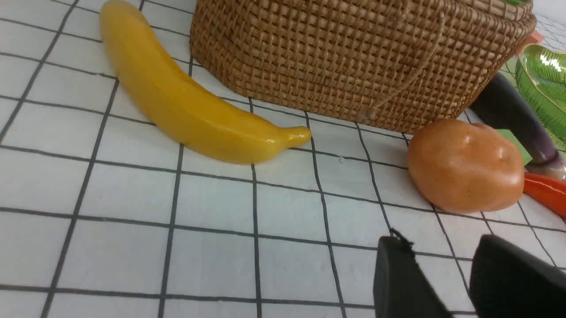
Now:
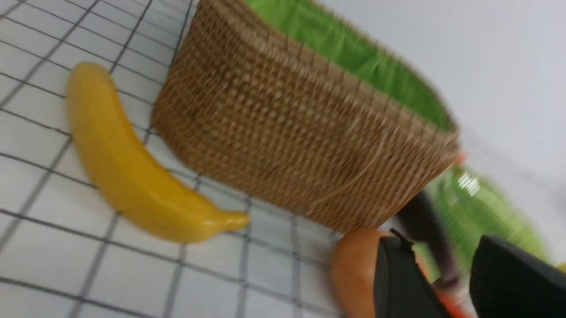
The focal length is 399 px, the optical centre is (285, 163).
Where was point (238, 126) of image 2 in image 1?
[278, 40]
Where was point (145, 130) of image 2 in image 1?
[187, 62]
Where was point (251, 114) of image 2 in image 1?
[289, 23]
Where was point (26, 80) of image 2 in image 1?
[61, 30]
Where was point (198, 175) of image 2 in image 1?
[249, 99]
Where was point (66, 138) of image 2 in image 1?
[113, 81]
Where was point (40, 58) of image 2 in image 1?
[68, 6]
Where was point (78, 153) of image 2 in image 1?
[127, 94]
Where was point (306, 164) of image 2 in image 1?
[358, 72]
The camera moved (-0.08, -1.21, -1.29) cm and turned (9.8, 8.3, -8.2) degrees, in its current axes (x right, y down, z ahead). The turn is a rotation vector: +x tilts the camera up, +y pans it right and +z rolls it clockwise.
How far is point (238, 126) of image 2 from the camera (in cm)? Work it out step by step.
Same point in image 1: (278, 40)
Lens distortion: small
With the camera's turn undone = (278, 40) rotated by (-9.8, -8.3, 8.2) degrees = (233, 107)
Shift in y = 107 - 126 = -19 px
Pixels from centre = 107 - 163 = -56 px
Depth = (focal length · move down - pixels from centre · move ahead) / shift = (399 · (-1.21) - (-56) · (-1.29)) / (-19) = (-482.79 - 72.24) / (-19) = -555.03 / (-19) = 29.2 cm
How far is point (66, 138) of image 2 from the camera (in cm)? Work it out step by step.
Same point in image 1: (113, 81)
Lens distortion: small
With the camera's turn undone = (113, 81) rotated by (-9.8, -8.3, 8.2) degrees = (55, 118)
Shift in y = 118 - 138 = -20 px
Pixels from centre = 118 - 163 = -45 px
Depth = (focal length · move down - pixels from centre · move ahead) / shift = (399 · (-1.21) - (-45) · (-1.29)) / (-20) = (-482.79 - 58.05) / (-20) = -540.84 / (-20) = 27.0 cm
